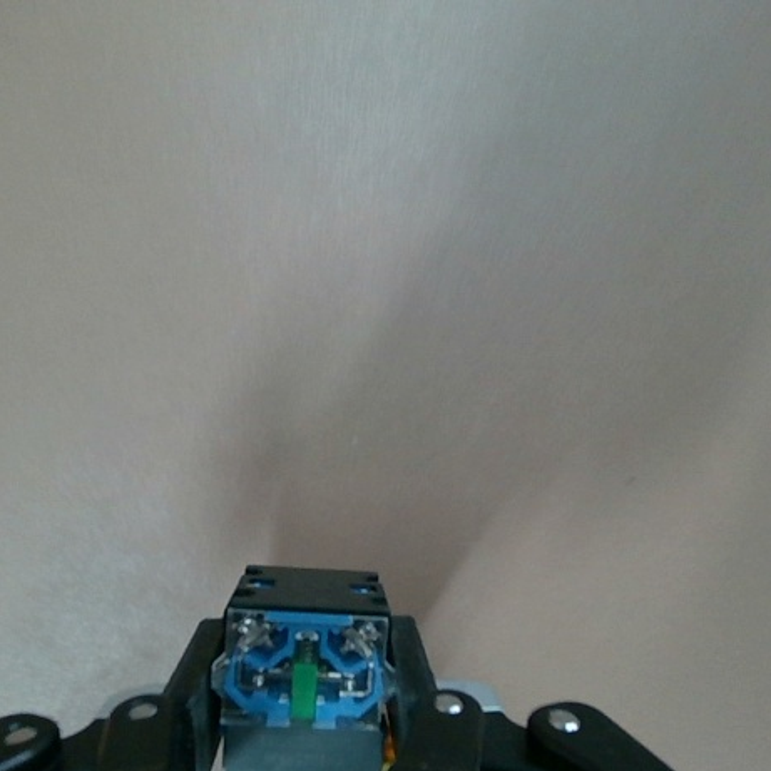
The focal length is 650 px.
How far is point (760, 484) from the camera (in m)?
0.192
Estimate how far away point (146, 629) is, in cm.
18.5
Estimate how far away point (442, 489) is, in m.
0.187
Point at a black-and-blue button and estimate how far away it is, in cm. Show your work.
Location: (306, 688)
Edge pixels: (213, 678), (393, 682)
Apparent size = sqrt((393 - 213)^2 + (682 - 678)^2) = 180 px
Real size ≈ 3.7 cm
Depth = focal length * real size / apparent size = 650 * 3.7 / 180 = 13.4 cm
